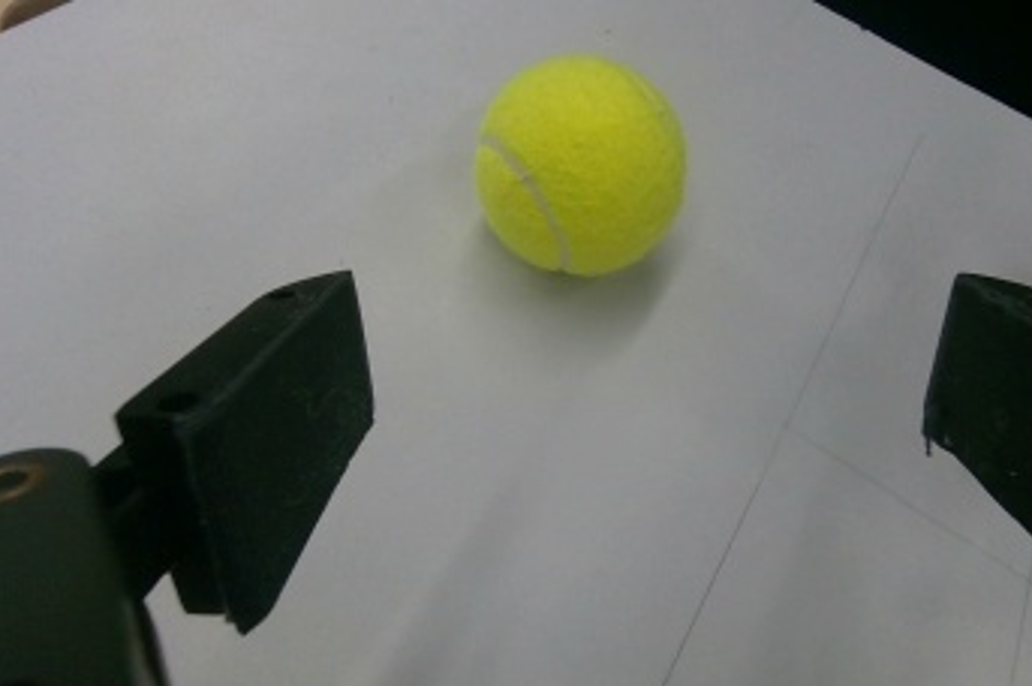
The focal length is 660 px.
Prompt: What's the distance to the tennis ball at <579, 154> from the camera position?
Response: 18cm

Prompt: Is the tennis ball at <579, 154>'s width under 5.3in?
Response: Yes

